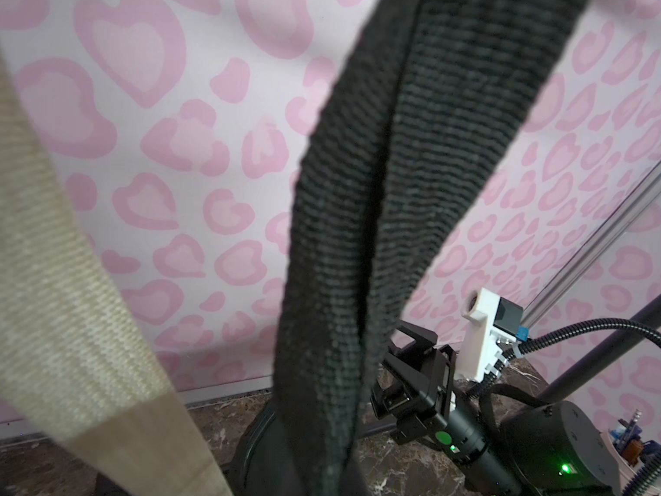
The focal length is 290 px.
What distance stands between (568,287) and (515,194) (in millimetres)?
403

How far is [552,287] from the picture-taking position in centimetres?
76.4

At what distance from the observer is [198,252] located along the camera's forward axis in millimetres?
351

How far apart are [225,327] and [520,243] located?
1.915ft

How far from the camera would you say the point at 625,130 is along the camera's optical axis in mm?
514

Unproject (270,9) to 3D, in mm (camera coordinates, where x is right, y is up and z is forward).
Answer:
(-51, 190, 248)

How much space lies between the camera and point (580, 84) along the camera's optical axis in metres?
0.423

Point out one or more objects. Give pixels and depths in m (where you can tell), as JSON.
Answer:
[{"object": "beige strap", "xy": [6, 216]}, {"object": "green light", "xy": [565, 467], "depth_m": 0.235}, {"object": "black strap", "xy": [367, 216]}]

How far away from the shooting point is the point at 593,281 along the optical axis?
71.0cm

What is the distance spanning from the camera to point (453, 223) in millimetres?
60

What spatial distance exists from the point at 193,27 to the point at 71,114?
0.121 meters

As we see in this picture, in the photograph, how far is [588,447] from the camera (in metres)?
0.241

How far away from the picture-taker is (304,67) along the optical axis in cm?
28.2

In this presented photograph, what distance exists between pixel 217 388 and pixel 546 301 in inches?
32.07

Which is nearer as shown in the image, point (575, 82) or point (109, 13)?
point (109, 13)

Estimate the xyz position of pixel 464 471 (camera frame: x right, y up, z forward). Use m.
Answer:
(0.134, -0.210, 0.294)

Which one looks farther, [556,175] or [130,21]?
[556,175]

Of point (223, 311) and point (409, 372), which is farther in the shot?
point (223, 311)
